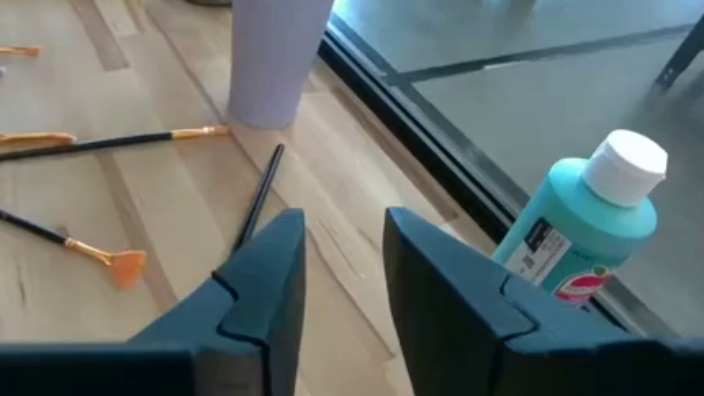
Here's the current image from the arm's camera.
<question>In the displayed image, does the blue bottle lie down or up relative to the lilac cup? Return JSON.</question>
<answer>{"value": "down"}</answer>
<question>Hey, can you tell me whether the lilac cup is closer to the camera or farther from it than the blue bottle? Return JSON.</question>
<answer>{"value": "farther"}</answer>
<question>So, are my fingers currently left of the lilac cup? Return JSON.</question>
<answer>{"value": false}</answer>
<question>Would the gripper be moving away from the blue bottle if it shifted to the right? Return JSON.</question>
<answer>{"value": false}</answer>
